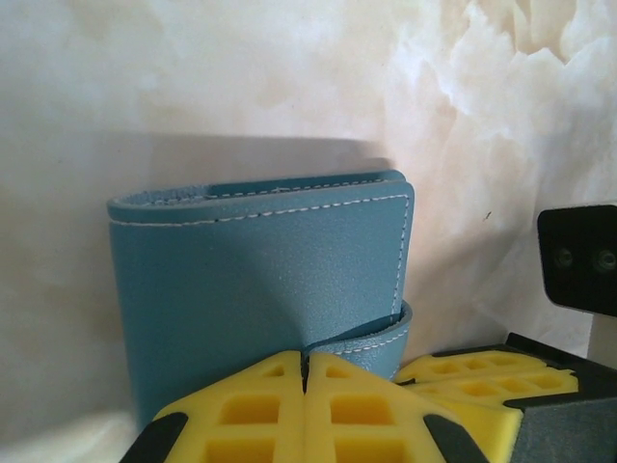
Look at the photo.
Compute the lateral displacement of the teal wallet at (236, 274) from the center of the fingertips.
1.4 cm to the left
